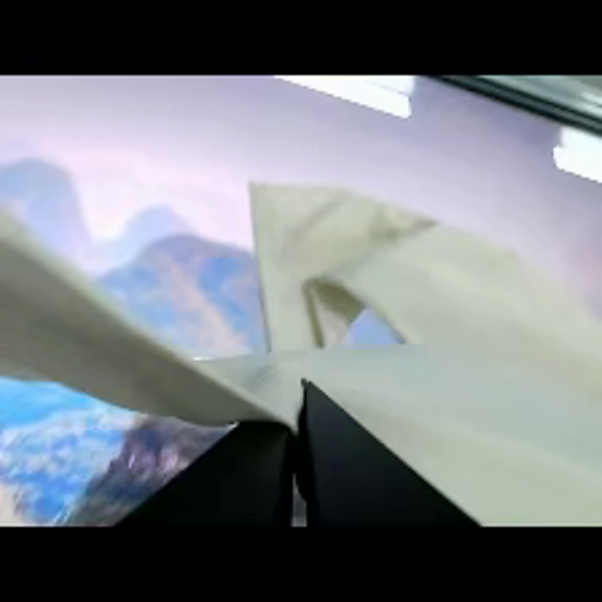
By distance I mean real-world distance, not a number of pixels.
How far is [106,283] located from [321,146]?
0.314 meters

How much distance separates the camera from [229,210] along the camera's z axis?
620 mm

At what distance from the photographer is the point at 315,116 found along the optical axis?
72.5 centimetres

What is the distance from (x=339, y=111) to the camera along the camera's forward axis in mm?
739

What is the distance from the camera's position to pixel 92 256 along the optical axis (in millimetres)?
532

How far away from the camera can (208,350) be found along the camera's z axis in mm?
533

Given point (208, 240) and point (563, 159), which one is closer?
point (208, 240)

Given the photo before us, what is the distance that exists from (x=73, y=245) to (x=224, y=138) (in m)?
0.209

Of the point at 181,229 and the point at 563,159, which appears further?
the point at 563,159

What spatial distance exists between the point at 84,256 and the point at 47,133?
0.427 feet

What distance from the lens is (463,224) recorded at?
2.407 feet

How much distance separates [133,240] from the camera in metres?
0.552

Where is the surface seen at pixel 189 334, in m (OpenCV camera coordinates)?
(-0.076, 0.019, 0.535)

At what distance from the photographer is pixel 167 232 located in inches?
22.58

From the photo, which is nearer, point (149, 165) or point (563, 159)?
point (149, 165)

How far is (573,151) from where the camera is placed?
33.53 inches

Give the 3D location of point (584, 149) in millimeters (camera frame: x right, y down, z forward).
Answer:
(404, -216, 860)

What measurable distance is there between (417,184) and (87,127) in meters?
0.369

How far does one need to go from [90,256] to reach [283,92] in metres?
0.316

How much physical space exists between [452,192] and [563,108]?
0.858 feet

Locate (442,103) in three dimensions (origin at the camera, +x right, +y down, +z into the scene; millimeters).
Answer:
(203, -263, 816)
